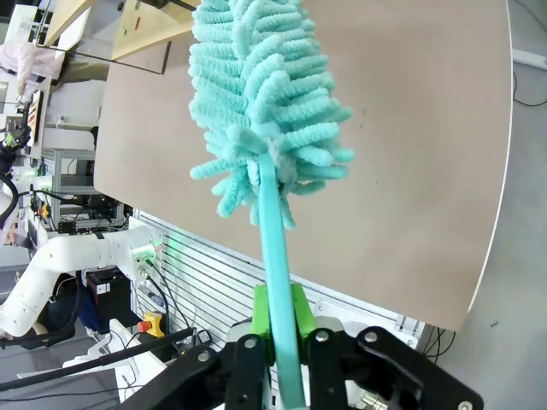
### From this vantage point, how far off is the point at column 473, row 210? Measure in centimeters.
It's 35.8 cm away.

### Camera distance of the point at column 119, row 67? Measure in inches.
Roughly 35.7 in from the viewpoint.

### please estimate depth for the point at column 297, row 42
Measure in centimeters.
About 15.4 cm.

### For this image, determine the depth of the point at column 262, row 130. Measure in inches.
Maybe 6.1 in.

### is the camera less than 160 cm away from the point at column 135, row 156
Yes.

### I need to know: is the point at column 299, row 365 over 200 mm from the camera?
No.

